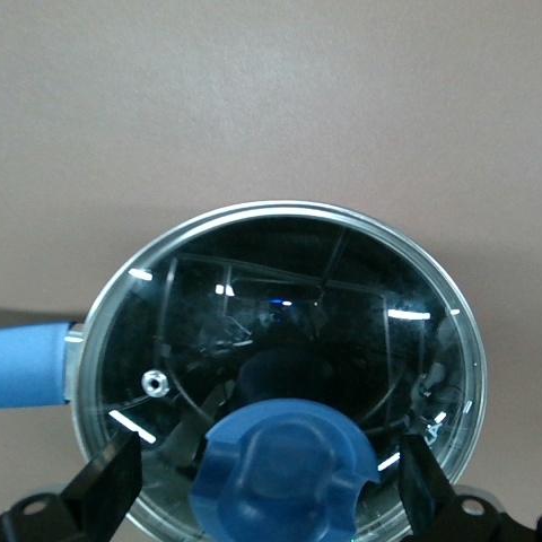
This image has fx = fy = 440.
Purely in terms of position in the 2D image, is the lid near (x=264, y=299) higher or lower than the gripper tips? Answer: Higher.
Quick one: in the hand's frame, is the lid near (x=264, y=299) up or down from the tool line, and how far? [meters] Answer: Up 0.049 m.
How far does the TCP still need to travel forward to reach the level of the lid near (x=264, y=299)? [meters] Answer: Approx. 0.030 m.
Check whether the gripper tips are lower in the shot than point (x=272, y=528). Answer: No.
